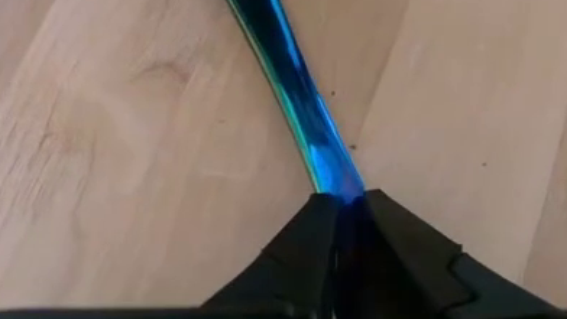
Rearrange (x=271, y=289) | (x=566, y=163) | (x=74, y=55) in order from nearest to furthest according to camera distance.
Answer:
1. (x=271, y=289)
2. (x=566, y=163)
3. (x=74, y=55)

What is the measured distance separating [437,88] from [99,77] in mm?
86

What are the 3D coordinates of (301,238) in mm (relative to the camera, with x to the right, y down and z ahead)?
(3, 13, 80)

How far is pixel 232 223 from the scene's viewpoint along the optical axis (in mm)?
110

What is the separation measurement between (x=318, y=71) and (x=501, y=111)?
0.045 meters

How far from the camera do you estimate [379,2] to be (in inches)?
4.66

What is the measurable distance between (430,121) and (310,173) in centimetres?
3.2

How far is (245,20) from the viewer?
11.6 cm

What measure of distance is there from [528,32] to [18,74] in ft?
0.436

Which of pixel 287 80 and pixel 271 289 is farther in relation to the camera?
pixel 287 80

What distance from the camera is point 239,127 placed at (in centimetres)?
11.4

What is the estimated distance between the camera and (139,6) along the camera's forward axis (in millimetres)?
125

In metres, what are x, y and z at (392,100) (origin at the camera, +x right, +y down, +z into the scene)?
(0.027, -0.015, 0.113)

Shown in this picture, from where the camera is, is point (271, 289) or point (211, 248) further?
point (211, 248)

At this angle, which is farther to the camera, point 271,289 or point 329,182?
point 329,182

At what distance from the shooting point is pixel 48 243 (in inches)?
4.61

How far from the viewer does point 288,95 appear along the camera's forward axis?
0.112 metres

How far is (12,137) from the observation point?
124 millimetres

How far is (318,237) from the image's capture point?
3.18 inches

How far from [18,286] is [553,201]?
0.127 m

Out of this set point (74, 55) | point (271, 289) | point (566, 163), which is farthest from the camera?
point (74, 55)

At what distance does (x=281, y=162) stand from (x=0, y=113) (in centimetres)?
7.6

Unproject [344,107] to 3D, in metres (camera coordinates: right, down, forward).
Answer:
(0.015, -0.013, 0.114)
